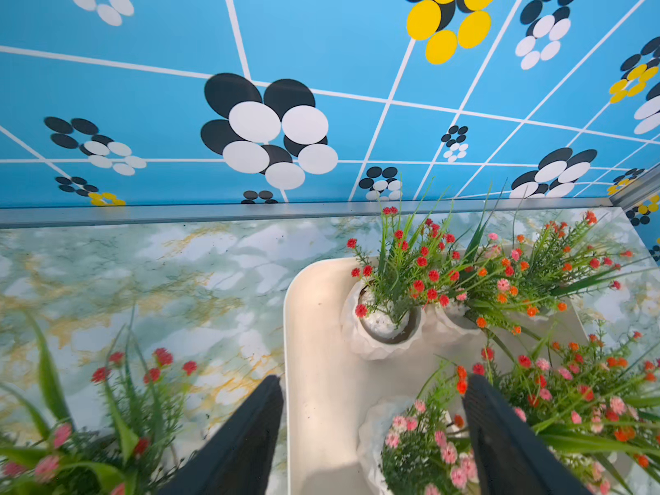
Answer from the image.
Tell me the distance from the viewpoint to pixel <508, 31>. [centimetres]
25.5 cm
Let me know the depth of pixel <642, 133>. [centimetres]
39.2 cm
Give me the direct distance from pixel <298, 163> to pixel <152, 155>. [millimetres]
173 mm
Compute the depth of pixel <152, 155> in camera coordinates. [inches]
14.3 in
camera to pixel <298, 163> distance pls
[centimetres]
39.5 cm
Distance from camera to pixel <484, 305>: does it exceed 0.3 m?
no
